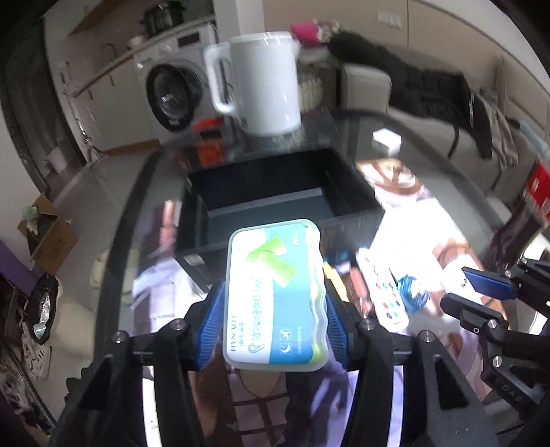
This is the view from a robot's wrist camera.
What's the range from the camera to point [188, 109]? Round it.
=> From the look of it, point [188, 109] is 99 cm from the camera.
At what distance from the camera does point [289, 49] appear? Round it.
=> The z-distance from the camera to point [289, 49] is 31 cm.
Which sits in front relative to the camera, point [396, 246] or point [195, 89]?
=> In this photo, of point [396, 246] and point [195, 89], the one closer to the camera is point [396, 246].
Range to point [255, 162]? Round it.
=> From the lens, point [255, 162] is about 23 cm away.
